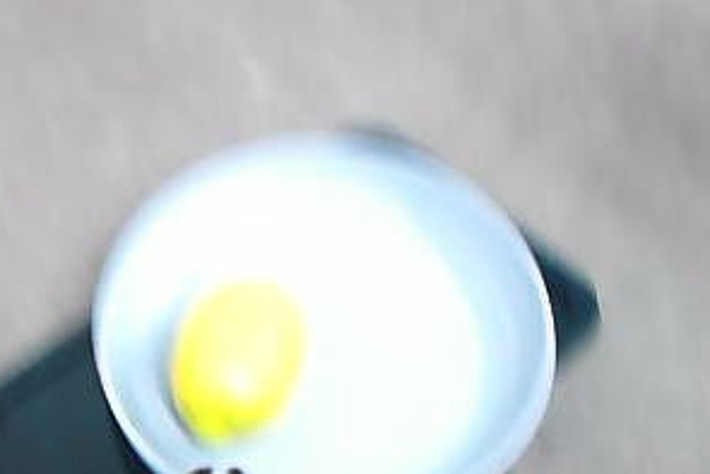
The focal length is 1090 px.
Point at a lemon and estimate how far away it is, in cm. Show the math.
Pixel: (239, 345)
Opposite edges: (237, 282), (237, 436)
Size in pixels = 436 - 282 = 154 px
Actual size ~ 6.6 cm
Distance = focal length * actual size / size in pixels = 1090 * 6.6 / 154 = 46.7 cm
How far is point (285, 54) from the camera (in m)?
0.64
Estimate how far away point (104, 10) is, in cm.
66.6
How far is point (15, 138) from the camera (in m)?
0.61
